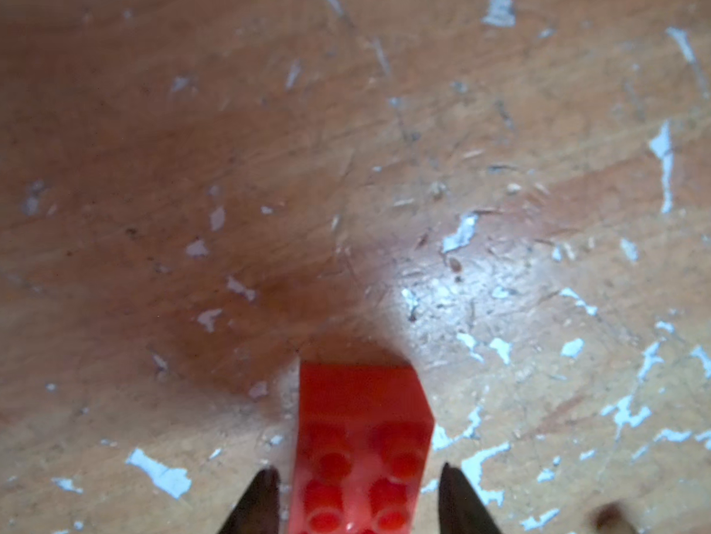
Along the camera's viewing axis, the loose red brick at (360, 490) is 3.6 in out.
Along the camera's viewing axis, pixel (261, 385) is 4.1 in out.
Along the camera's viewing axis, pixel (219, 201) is 3.4 in out.
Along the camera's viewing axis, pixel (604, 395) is 4.8 in out.
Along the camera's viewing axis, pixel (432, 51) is 3.2 in out.
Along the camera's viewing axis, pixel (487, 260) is 3.9 in out.
